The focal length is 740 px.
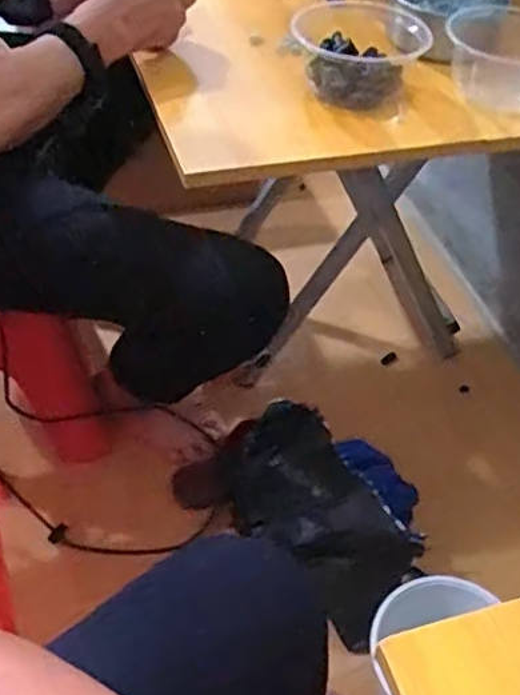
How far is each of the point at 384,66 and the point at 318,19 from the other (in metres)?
0.086

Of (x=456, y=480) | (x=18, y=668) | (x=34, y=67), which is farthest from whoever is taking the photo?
(x=456, y=480)

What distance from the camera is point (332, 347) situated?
1.242 metres

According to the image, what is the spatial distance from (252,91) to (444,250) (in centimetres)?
91.0

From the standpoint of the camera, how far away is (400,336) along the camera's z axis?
1.306 metres

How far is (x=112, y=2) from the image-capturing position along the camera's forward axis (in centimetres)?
75.6

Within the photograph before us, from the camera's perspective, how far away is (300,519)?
90.2 centimetres

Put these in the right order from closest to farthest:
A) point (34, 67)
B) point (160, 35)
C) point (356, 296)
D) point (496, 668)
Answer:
point (496, 668) → point (34, 67) → point (160, 35) → point (356, 296)

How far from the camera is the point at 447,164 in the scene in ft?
4.896

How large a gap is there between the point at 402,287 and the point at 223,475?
20.46 inches

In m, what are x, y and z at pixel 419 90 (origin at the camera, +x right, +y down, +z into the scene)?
(0.169, -0.270, 0.801)

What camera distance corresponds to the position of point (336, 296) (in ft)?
4.331

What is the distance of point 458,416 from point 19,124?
795mm

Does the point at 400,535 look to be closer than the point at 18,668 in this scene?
No

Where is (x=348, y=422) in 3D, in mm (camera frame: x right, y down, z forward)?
(141, 120, 1169)

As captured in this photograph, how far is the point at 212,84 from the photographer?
85.5cm

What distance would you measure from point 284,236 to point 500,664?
1.182m

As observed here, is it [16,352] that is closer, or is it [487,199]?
[16,352]

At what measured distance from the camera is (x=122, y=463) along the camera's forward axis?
1.065m

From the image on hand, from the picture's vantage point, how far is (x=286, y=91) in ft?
2.722

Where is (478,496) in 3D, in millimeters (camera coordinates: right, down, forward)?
(320, 220, 1071)
